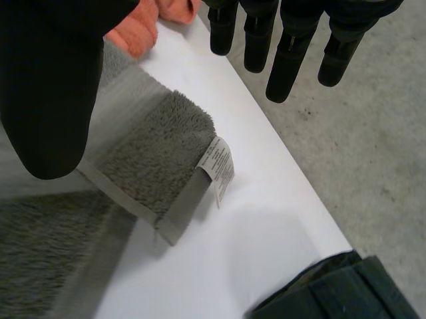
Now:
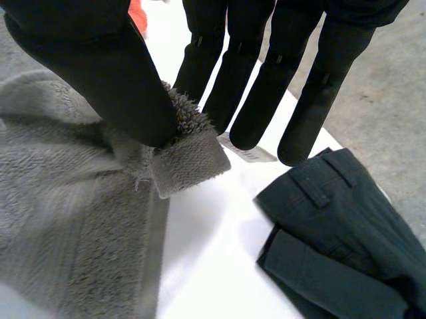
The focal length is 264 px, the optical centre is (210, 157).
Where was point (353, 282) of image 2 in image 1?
out of view
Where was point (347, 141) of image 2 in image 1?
[357, 239]
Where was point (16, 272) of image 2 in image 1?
out of view
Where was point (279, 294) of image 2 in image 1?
out of view
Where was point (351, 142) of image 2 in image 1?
[361, 241]
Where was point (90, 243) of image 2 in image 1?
out of view
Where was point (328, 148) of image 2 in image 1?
[355, 252]
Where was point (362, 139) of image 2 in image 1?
[376, 241]
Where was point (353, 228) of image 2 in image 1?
out of view
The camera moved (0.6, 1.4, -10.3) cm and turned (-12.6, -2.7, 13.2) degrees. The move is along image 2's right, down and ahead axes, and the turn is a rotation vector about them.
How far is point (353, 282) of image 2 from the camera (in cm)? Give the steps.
Same point in image 1: out of view, so can't triangulate
Depth by eye ≈ 23.6 cm
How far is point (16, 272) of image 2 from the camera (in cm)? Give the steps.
Same point in image 1: out of view, so can't triangulate
Depth by eye ≈ 15.0 cm
